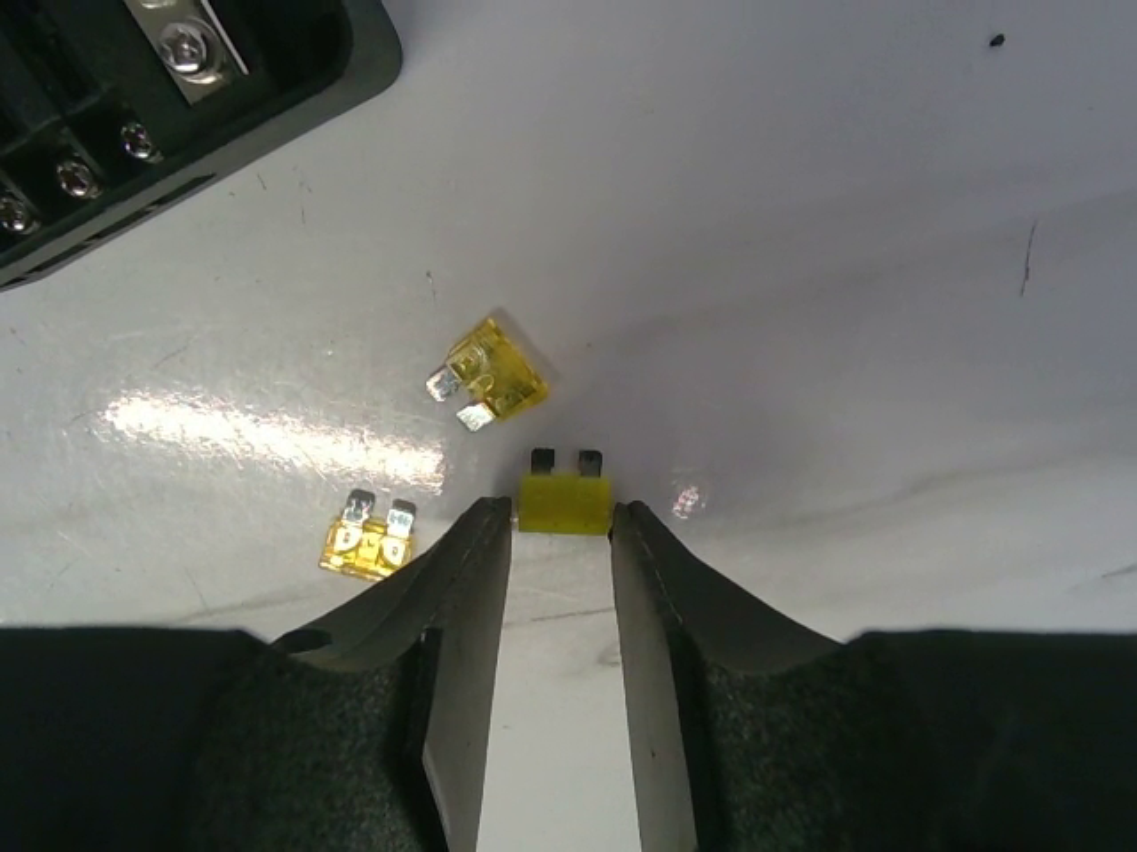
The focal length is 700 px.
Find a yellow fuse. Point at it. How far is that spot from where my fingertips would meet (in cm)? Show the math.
Where the fingertips would meet: pixel (547, 515), depth ≈ 14.9 cm
Yellow fuse: pixel (565, 494), depth ≈ 14.7 cm
Ahead = object depth − fingertip depth = 14.7 − 14.9 = -0.2 cm
Right of the fingertips ≈ 0.4 cm
Down from the fingertips ≈ -0.5 cm
Straight-line distance = √(ahead² + right² + down²) = √((-0.2)² + 0.4² + (-0.5)²) = 0.7 cm
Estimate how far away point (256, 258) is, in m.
0.129
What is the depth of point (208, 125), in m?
0.096
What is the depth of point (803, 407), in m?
0.142
